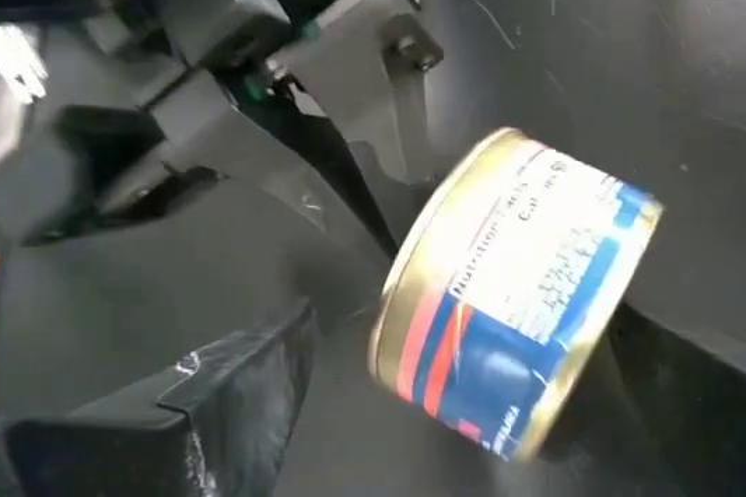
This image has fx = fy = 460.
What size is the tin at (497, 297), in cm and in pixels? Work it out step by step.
Actual size ≈ 7.3 cm
Edge pixels: (435, 417), (571, 158)
Size in the image = √((571 - 435)² + (417 - 158)²) = 293 px
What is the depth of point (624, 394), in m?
0.15
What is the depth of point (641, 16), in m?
0.21
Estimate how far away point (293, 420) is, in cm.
9.3
